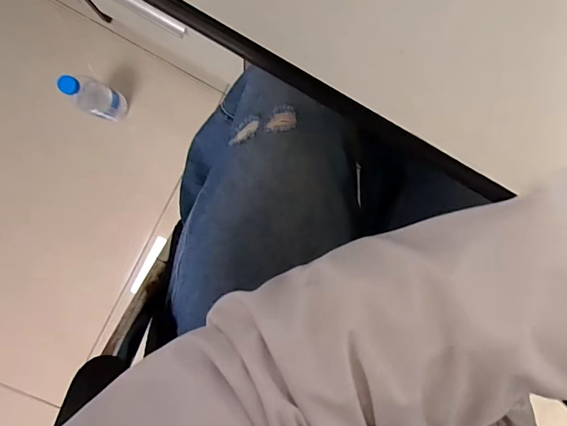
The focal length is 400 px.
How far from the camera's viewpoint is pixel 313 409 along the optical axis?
6.19 inches

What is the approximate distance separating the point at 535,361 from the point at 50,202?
2.228 feet

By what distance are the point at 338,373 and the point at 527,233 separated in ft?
0.308

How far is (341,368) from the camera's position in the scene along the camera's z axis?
0.162 meters

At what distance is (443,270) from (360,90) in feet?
1.025

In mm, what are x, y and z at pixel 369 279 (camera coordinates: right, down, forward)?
(39, 30, 180)

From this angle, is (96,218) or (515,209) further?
(96,218)

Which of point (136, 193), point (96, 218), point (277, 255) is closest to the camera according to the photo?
point (277, 255)

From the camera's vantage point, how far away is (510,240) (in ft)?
0.533

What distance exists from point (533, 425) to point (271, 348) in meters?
0.348

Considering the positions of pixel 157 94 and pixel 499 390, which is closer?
pixel 499 390

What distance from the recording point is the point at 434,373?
0.526ft

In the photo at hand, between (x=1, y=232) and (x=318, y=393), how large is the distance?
0.507 m

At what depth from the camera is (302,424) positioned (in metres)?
0.158

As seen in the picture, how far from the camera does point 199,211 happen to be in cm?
40.7

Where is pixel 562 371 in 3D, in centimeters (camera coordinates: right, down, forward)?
(10.6, 6.0, 15.2)

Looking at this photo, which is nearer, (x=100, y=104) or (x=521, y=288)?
(x=521, y=288)

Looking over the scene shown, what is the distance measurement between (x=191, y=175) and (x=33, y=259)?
10.85 inches

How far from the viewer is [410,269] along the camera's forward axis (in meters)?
0.177

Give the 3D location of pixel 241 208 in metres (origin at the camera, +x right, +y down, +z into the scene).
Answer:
(-0.039, -0.004, 0.378)

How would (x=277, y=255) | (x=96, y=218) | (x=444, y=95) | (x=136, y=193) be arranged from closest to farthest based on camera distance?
(x=277, y=255) → (x=444, y=95) → (x=96, y=218) → (x=136, y=193)

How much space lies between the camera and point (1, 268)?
0.485 meters

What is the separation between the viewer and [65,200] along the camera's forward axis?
0.678 meters
